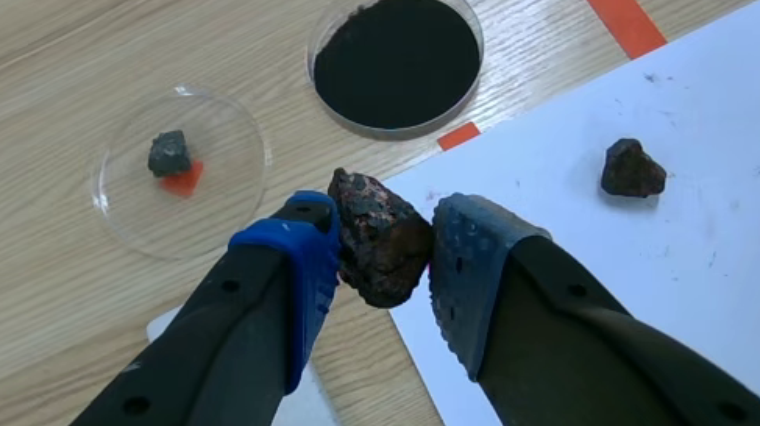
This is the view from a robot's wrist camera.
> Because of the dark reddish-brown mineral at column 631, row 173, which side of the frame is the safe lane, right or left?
Left
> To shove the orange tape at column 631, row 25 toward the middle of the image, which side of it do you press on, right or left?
Right
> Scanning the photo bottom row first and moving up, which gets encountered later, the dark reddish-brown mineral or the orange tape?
The orange tape
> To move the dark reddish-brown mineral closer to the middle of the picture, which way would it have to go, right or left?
Left
